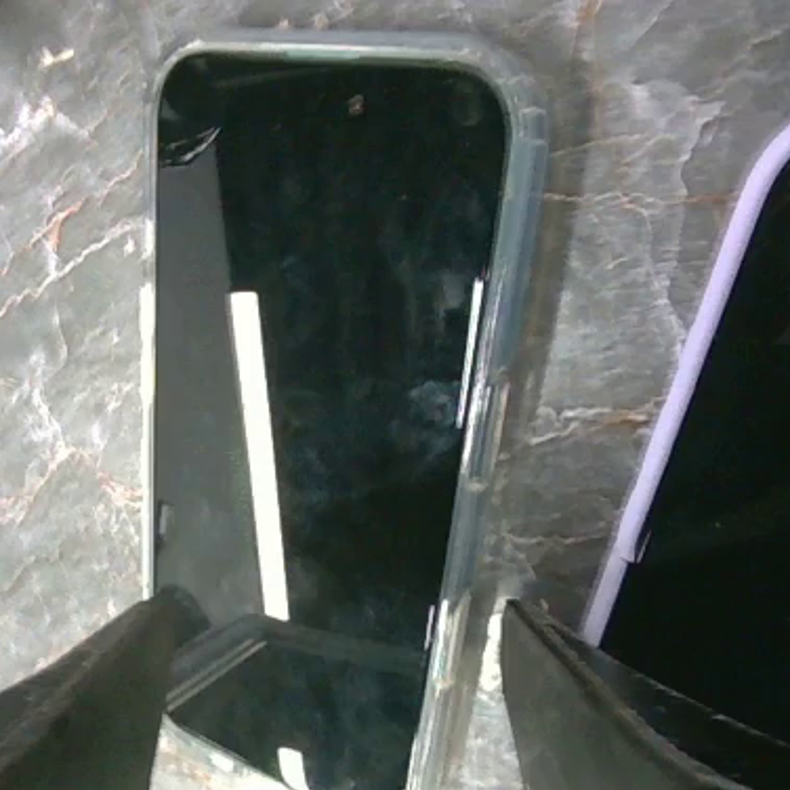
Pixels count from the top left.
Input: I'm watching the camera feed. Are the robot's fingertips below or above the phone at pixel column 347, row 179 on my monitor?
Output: below
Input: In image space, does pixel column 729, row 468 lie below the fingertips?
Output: no
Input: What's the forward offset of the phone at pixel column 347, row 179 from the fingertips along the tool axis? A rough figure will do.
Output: ~5 centimeters
